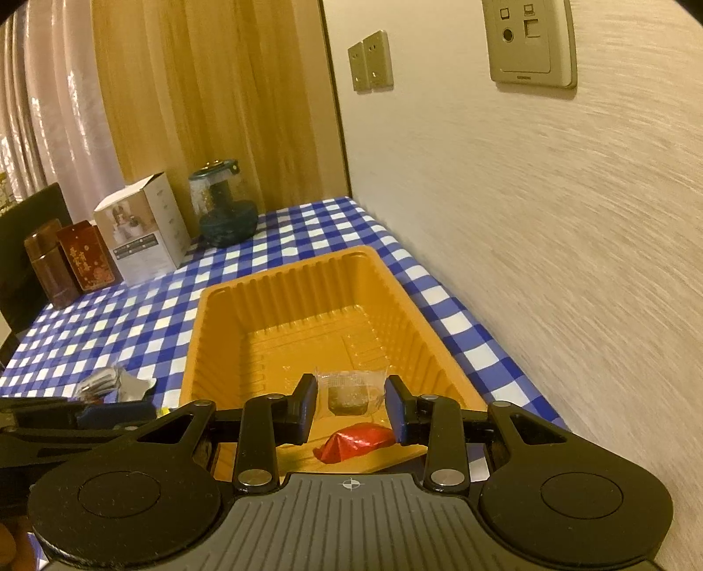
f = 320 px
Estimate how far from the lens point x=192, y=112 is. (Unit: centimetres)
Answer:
About 55.7cm from the camera.
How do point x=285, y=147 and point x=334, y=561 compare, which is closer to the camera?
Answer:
Looks like point x=334, y=561.
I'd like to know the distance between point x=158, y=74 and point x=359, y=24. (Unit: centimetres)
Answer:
Roughly 43.2cm in a straight line.
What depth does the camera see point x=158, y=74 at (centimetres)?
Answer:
Point x=158, y=74 sits about 48.0cm away.
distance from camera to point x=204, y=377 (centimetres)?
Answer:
About 27.2cm from the camera.
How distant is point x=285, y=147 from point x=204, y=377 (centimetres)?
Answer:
Approximately 57.2cm.
